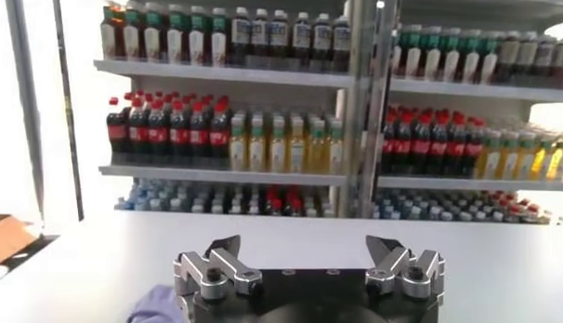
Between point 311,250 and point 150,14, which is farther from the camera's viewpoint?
point 150,14

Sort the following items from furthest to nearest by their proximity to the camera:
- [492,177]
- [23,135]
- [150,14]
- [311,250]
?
[23,135] > [492,177] > [150,14] > [311,250]

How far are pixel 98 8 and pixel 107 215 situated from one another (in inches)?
55.02

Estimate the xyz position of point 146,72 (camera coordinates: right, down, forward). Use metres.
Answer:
(-0.454, -0.298, 1.039)

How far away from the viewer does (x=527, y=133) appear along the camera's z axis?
46.71 inches

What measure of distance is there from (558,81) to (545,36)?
17.9cm

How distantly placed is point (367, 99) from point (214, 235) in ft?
2.286

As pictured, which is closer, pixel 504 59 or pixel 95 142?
pixel 504 59

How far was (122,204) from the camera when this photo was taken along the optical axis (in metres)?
1.187

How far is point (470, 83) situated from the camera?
110.7 centimetres

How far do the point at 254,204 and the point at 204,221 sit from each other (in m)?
0.644

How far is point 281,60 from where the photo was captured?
1081 mm

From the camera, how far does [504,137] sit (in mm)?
1166

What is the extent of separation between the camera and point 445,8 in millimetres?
1226

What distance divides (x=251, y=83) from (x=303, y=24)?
0.406 m

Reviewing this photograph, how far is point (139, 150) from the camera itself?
1.090 metres

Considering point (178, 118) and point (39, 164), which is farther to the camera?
point (39, 164)

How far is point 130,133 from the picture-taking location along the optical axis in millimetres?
1078

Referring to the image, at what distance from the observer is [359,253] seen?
482 millimetres

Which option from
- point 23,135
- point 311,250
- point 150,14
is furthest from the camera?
point 23,135

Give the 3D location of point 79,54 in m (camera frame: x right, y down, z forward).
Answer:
(-1.037, -0.550, 1.587)

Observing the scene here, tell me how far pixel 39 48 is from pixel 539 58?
2271mm

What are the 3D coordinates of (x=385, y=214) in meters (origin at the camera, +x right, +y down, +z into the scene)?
(0.422, 0.217, 1.234)
